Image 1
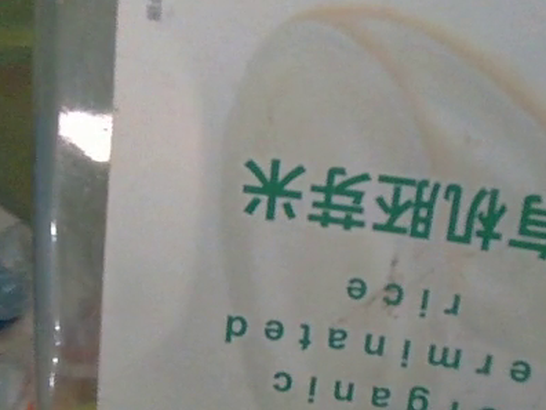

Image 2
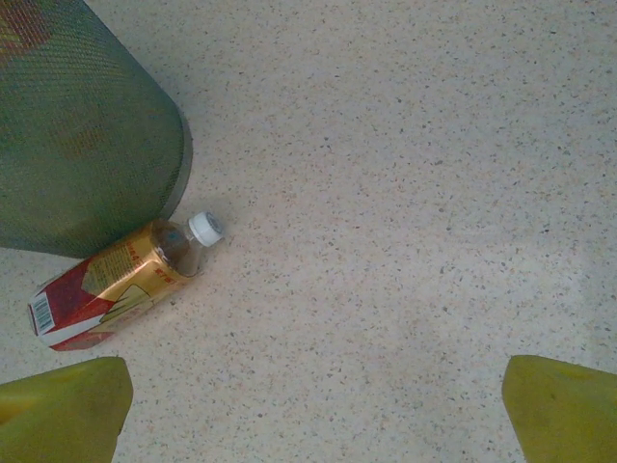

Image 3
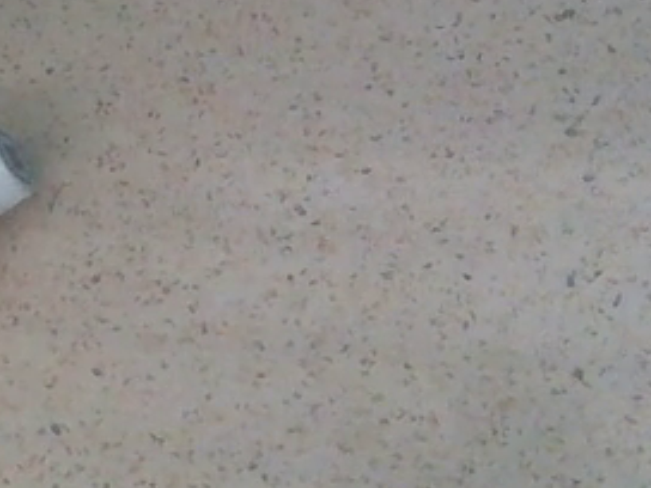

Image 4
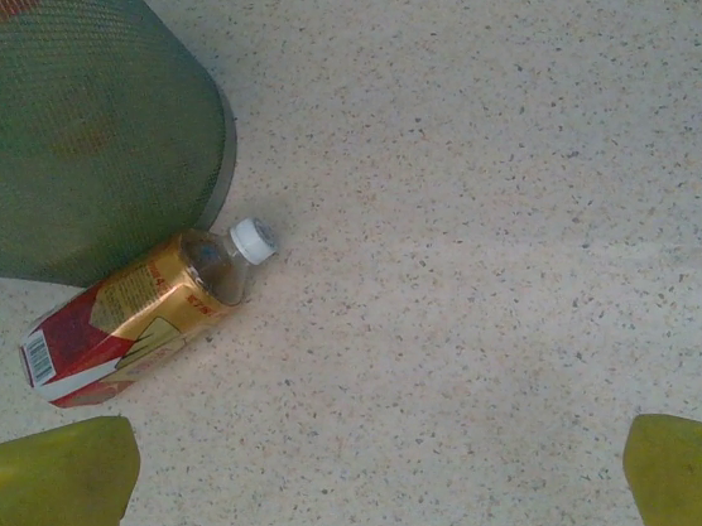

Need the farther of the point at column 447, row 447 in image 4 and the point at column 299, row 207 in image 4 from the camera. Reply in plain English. The point at column 299, row 207 in image 4 is the farther one.
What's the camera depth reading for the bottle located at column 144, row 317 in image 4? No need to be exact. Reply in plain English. 0.32m, roughly.
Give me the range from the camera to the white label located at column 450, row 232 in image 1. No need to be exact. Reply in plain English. Somewhere near 0.05m.
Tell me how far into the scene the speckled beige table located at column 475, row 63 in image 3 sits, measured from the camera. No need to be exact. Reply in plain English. Close to 0.35m.
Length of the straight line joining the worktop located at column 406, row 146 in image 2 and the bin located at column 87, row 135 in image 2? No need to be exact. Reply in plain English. Looks like 0.26m.
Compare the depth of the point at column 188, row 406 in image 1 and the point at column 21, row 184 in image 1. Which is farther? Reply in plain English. The point at column 21, row 184 in image 1 is further away.
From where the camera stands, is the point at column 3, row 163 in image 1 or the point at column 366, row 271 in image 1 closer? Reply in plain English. It looks like the point at column 366, row 271 in image 1 is nearer.
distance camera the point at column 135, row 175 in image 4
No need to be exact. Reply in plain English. Somewhere near 0.30m.
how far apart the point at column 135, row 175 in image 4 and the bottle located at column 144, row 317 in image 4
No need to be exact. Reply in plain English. Looks like 0.09m.
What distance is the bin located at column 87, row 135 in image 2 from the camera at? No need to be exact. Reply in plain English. It's 0.27m away.
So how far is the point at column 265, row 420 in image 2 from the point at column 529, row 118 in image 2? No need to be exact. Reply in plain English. That's roughly 0.35m.
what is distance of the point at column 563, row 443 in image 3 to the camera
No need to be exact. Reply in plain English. The depth is 0.32m.
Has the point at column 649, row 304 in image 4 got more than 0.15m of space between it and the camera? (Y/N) Y
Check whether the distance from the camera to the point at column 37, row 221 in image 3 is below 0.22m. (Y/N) N
